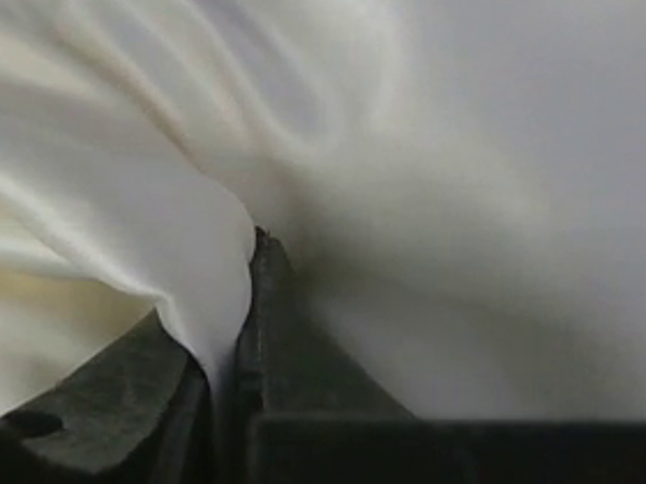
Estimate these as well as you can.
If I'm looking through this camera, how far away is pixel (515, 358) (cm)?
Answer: about 20.5 cm
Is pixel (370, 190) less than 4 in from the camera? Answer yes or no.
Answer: no
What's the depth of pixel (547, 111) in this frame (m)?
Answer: about 0.207 m
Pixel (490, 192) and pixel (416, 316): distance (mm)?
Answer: about 32 mm
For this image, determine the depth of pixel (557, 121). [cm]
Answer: about 20.7 cm
